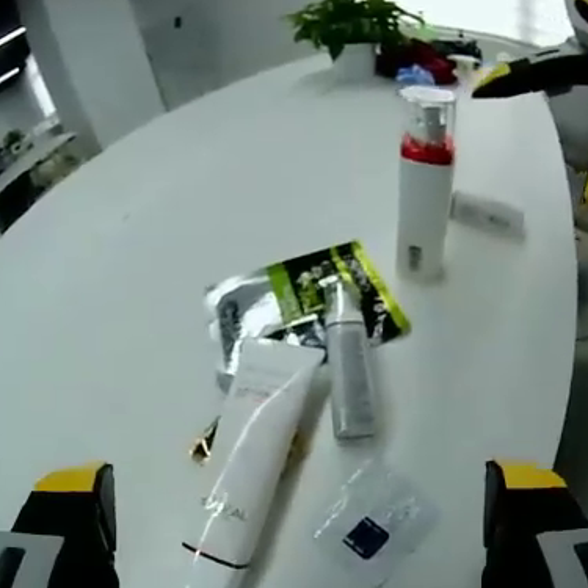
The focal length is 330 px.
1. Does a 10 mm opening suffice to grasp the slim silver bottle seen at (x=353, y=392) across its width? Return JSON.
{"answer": false}
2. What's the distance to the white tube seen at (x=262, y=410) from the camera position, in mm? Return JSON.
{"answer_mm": 207}
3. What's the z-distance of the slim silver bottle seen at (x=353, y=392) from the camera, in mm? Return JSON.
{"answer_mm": 204}
